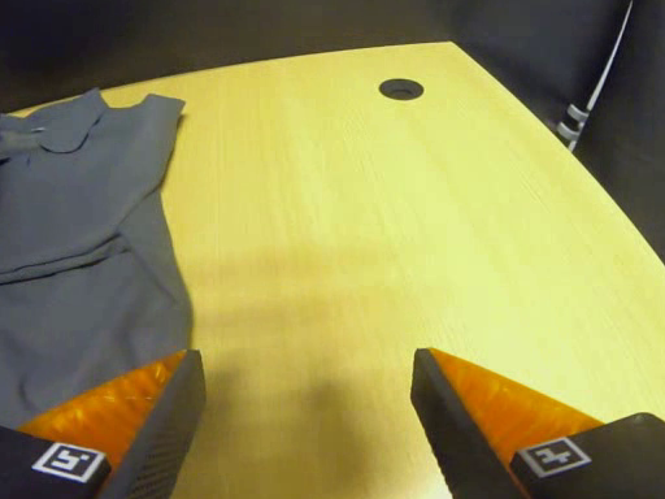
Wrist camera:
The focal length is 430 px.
(1) I'd like the distance from the camera to the grey button-front shirt at pixel (x=27, y=264). [centimeters]
Solution: Along the camera's viewing axis, the grey button-front shirt at pixel (x=27, y=264) is 28.3 cm out.
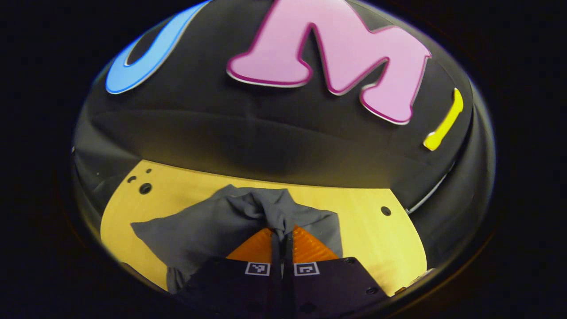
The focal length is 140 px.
(2) I'd like the distance from the camera to the table at pixel (x=381, y=239). [centimeters]
Solution: Along the camera's viewing axis, the table at pixel (x=381, y=239) is 29.5 cm out.
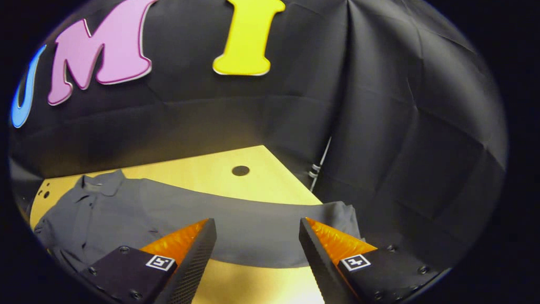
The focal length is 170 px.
(3) I'd like the distance from the camera to the booth wall at pixel (x=393, y=140). [centimeters]
Solution: Along the camera's viewing axis, the booth wall at pixel (x=393, y=140) is 46.5 cm out.
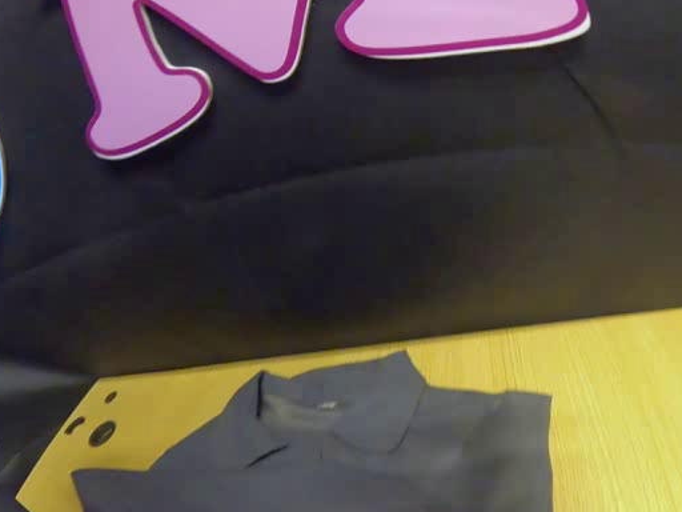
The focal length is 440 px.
(4) I'd like the distance from the camera to the shirt at pixel (x=481, y=474). [centimeters]
Solution: Along the camera's viewing axis, the shirt at pixel (x=481, y=474) is 26.2 cm out.
